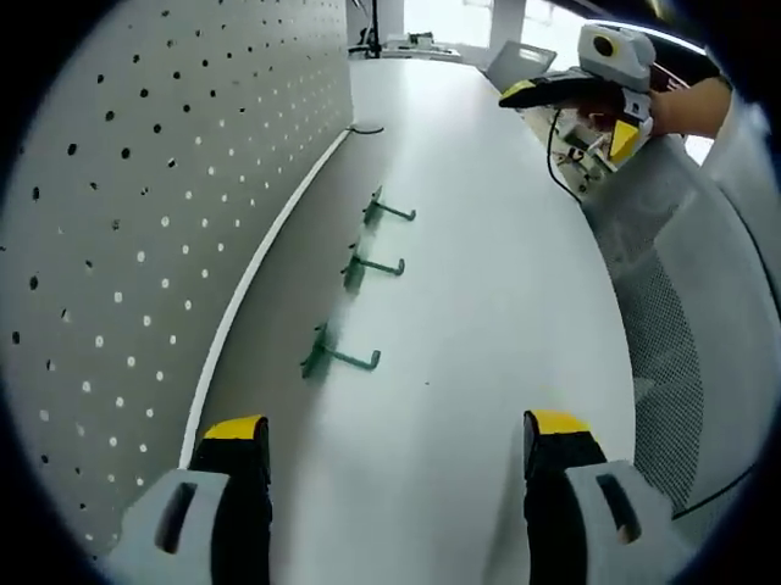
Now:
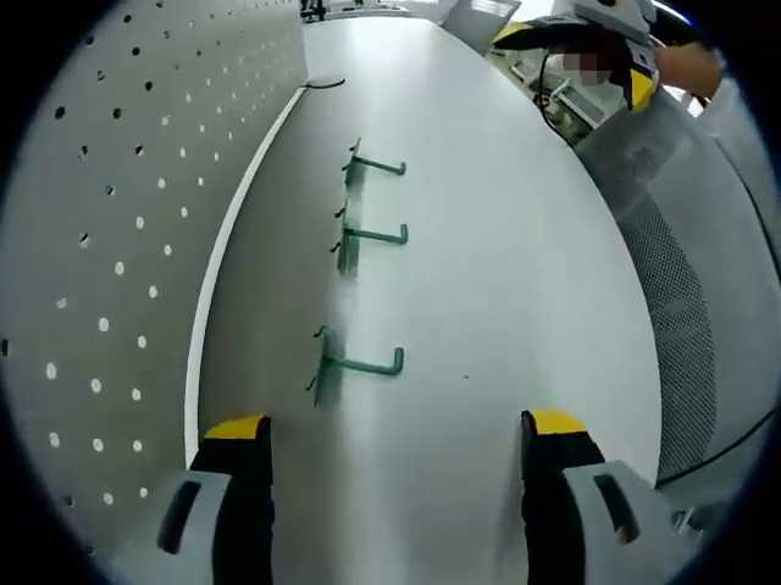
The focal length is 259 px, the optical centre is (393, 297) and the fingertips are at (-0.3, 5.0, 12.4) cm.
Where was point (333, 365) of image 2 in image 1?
[324, 353]
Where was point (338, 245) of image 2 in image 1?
[347, 269]
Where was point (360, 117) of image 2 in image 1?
[389, 165]
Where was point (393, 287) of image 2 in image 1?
[384, 305]
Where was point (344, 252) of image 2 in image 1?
[351, 276]
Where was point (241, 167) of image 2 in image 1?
[280, 200]
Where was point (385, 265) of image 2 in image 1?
[382, 289]
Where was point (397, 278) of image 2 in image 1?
[388, 300]
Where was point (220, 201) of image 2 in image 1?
[255, 232]
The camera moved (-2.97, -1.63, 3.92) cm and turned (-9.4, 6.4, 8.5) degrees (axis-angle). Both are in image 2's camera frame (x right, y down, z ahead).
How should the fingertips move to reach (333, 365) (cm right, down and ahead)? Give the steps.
Match in image 1: (324, 353)
Lens distortion: small
Corrected for the turn = (324, 353) rotated by (9.4, -6.4, -8.5) degrees = (300, 323)
Parallax in y = 323 − 365 = -42 px
Pixels from centre = 323 − 297 = 26 px
Depth = (focal length × move down − pixels from centre × move ahead) ÷ parallax = (259 × (-1.63) − 26 × 3.92) ÷ (-42) = (-422.17 − 101.92) ÷ (-42) = -524.09 ÷ (-42) = 12.5 cm
Right of the camera ≈ -3.1 cm
Down from the camera ≈ 3.4 cm
From the fingertips = (right, down, depth) − fingertips = (-3.1, 3.4, 12.5) − (-0.3, 5.0, 12.4) = (-2.8, -1.6, 0.1) cm
Between the fingers? maybe
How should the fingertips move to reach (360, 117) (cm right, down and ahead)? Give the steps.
Match in image 1: (389, 165)
Lens distortion: too large to triangulate
Depth ≈ 22.1 cm
Right of the camera ≈ -3.5 cm
Down from the camera ≈ -18.9 cm
From the fingertips = (right, down, depth) − fingertips = (-3.5, -18.9, 22.1) − (-0.3, 5.0, 12.4) = (-3.2, -23.9, 9.7) cm
Between the fingers? no
